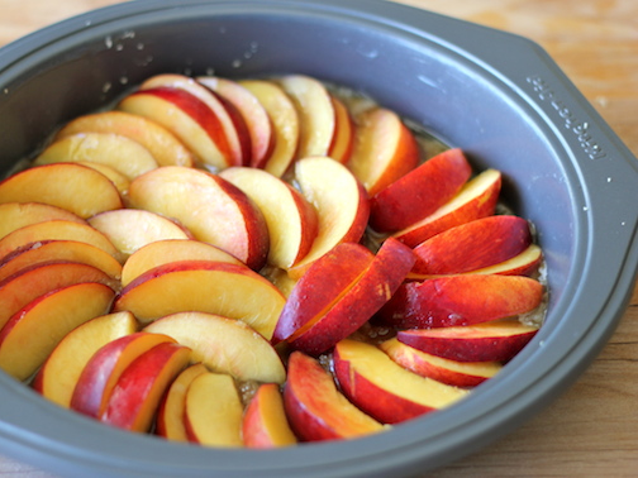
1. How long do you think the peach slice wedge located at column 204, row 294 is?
2.3 inches
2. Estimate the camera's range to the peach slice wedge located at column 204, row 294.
17.4 inches
